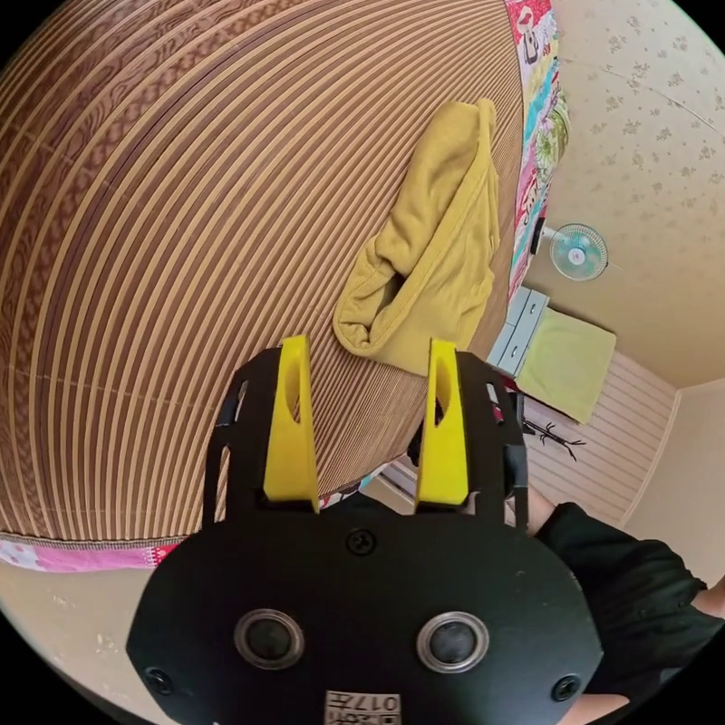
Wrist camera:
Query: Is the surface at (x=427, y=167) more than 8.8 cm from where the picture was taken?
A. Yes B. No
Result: A.
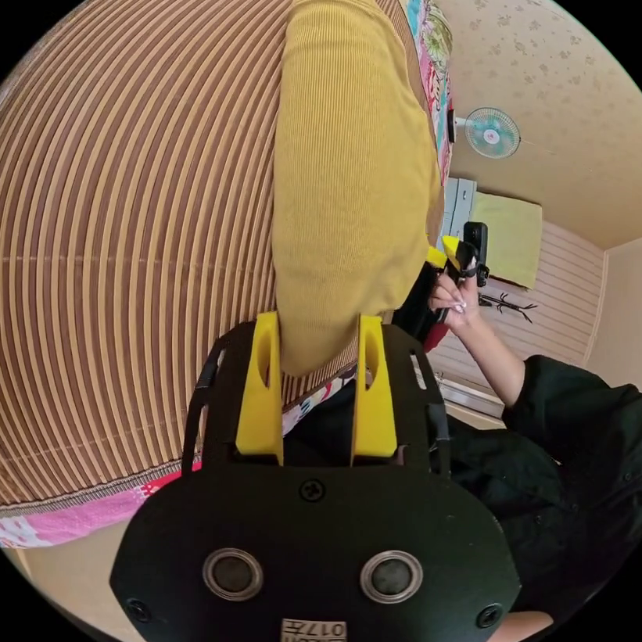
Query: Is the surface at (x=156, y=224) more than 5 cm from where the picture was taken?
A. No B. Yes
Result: B.
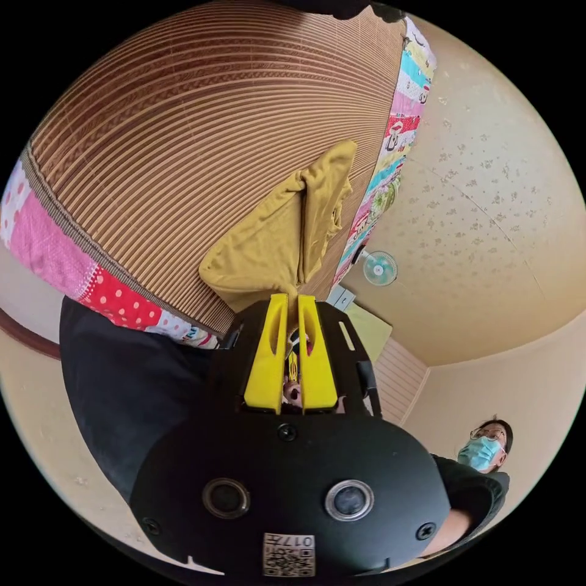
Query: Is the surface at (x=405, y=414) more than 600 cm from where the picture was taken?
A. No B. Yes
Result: A.
